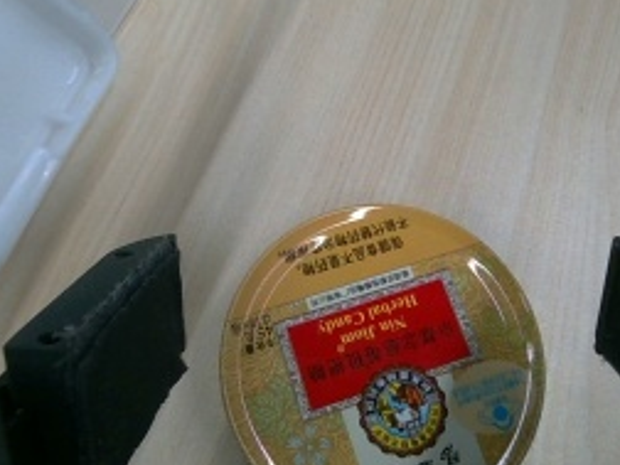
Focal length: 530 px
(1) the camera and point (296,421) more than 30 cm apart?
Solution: No
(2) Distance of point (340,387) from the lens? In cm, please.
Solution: 11.2 cm.
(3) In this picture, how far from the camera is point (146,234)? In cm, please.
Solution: Roughly 14.7 cm.
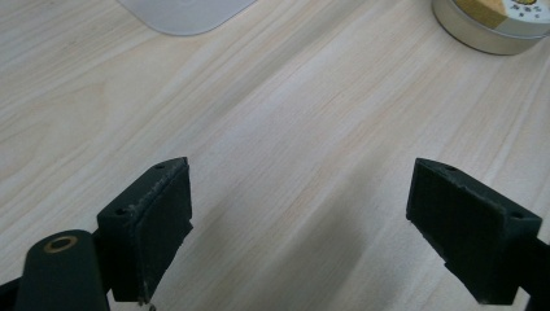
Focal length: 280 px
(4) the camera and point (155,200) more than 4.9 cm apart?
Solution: Yes
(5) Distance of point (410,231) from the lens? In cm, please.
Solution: 12.2 cm.
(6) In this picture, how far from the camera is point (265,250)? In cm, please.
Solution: Roughly 11.6 cm.
